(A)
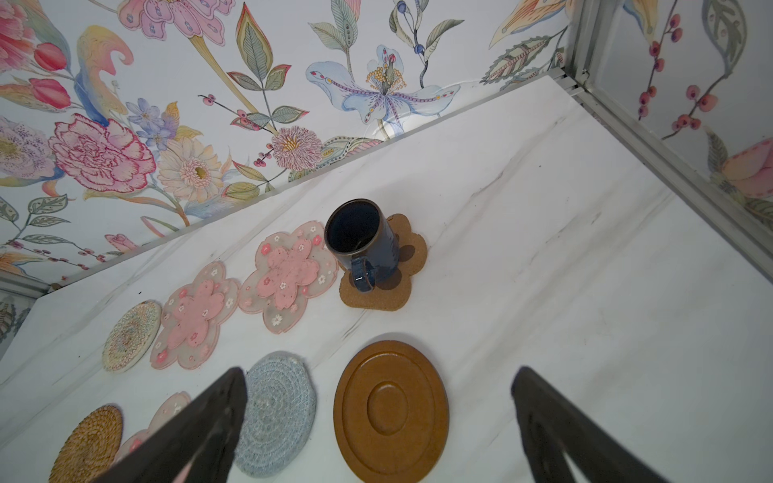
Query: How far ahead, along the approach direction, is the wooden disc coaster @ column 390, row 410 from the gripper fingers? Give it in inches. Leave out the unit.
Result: 3.5
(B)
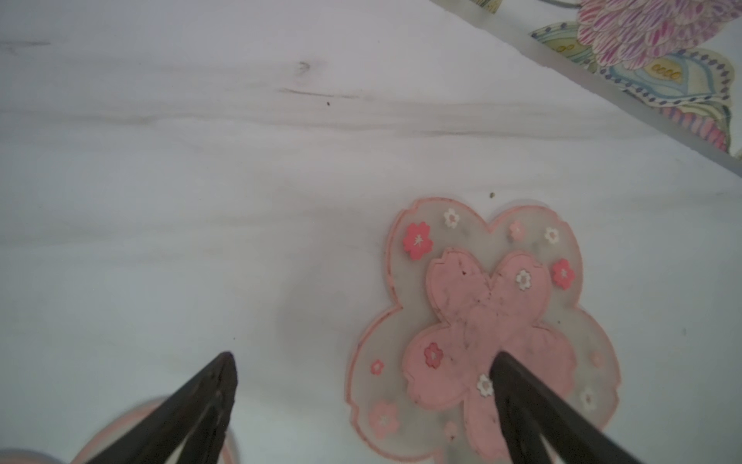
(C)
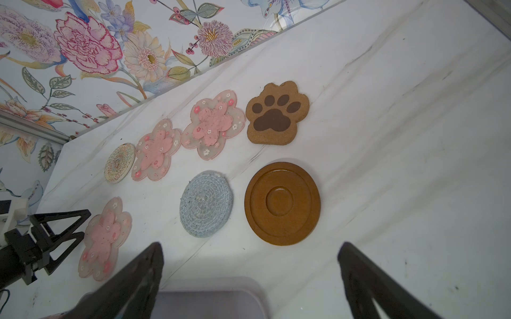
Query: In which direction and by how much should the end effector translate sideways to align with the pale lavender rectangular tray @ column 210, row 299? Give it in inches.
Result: 2.0 left
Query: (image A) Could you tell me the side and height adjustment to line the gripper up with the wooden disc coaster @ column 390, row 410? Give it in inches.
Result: 0.6 right, 6.5 down
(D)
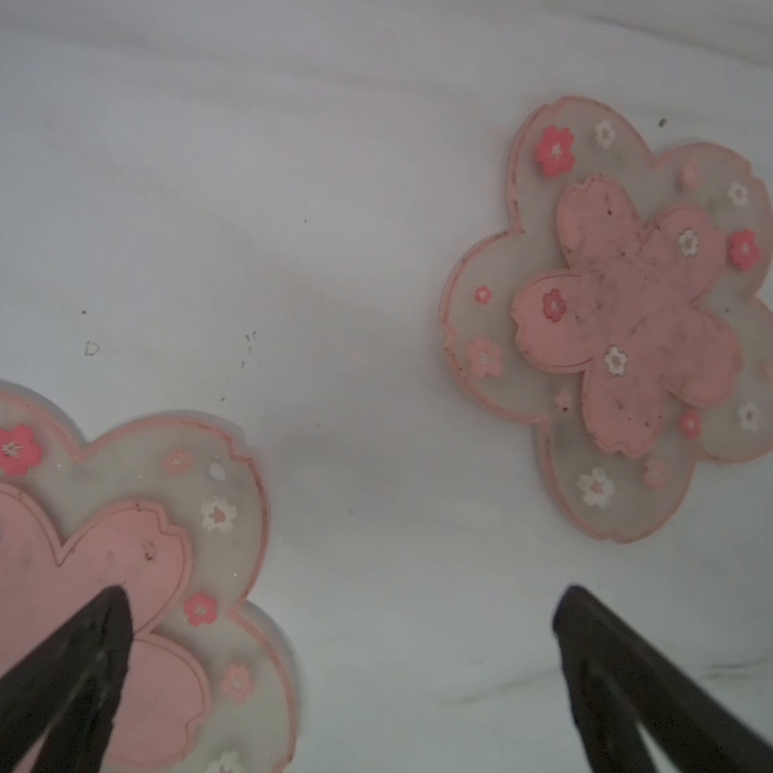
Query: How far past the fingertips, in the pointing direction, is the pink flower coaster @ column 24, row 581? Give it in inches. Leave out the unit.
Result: 1.1
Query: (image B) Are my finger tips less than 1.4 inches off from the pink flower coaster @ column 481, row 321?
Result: no
